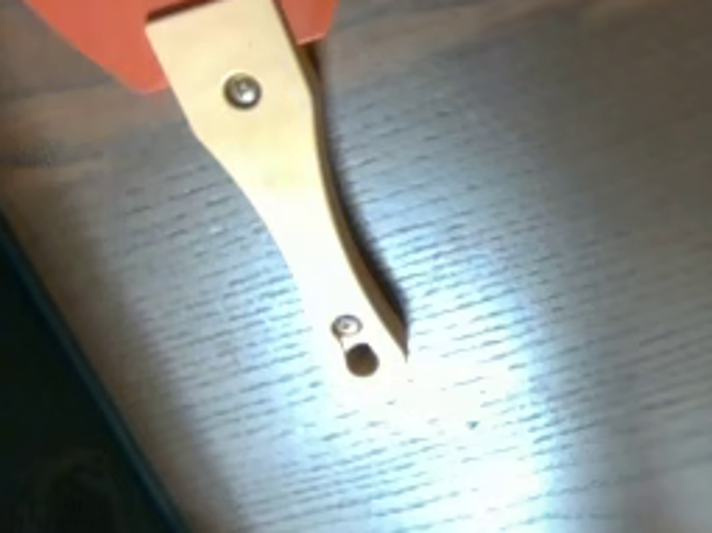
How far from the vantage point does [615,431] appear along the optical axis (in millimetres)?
304

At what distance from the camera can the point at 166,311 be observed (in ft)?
0.975

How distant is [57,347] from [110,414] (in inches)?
1.17

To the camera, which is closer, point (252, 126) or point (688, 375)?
point (252, 126)

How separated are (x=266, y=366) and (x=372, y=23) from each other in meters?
0.116

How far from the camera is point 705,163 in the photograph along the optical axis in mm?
258

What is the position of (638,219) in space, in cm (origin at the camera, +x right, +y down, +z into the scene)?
(8.6, -1.4, 26.8)

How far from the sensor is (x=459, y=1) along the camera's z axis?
0.245 meters

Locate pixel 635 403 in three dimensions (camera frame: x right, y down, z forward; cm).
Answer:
(9.4, 4.7, 29.8)

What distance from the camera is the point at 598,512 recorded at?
1.050 feet

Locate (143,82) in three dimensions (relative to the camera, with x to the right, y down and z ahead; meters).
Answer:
(-0.054, -0.049, 0.250)

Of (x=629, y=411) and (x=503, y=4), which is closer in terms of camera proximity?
(x=503, y=4)

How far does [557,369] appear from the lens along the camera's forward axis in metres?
0.295

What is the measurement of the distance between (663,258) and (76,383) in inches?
7.31

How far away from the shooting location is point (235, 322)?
0.297 metres

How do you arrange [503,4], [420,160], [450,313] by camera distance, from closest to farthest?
1. [503,4]
2. [420,160]
3. [450,313]

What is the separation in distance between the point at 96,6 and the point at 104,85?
29 mm

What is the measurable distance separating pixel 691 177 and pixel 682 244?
0.023 meters

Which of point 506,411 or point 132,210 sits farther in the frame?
point 506,411

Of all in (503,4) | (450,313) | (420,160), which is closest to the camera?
(503,4)

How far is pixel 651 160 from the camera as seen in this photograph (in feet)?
0.851

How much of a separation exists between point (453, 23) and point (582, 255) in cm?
8.2

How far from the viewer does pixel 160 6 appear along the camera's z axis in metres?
0.240
